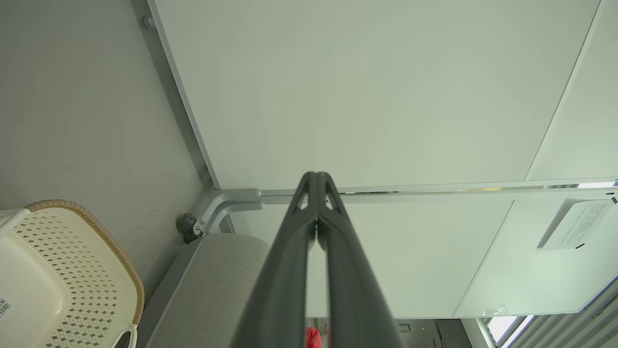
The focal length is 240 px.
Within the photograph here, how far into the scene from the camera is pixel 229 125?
2.650 ft

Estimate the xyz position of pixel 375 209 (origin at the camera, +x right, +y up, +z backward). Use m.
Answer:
(0.279, -0.106, -1.005)

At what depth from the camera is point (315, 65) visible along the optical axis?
2.298ft

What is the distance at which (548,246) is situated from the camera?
1.064 metres

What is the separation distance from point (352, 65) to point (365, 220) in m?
0.628

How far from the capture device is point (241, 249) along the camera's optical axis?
764 millimetres

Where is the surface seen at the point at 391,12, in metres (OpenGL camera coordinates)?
(0.218, 0.461, -0.619)

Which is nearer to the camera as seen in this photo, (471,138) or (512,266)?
(471,138)

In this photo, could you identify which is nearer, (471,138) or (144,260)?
(144,260)

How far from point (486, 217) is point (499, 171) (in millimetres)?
228

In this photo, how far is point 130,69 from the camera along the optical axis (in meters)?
0.659

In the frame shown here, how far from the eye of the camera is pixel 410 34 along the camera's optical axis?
645 mm

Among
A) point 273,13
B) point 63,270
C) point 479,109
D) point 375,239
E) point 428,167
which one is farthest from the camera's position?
point 375,239

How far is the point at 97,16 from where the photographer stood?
0.555 metres

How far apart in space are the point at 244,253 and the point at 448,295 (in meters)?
1.246

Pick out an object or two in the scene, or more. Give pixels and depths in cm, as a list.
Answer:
- printed notice [573,224]: 98.0 cm
- wall panel [521,270]: 117.9 cm

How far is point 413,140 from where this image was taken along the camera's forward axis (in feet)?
2.713

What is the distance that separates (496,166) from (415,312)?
1039mm
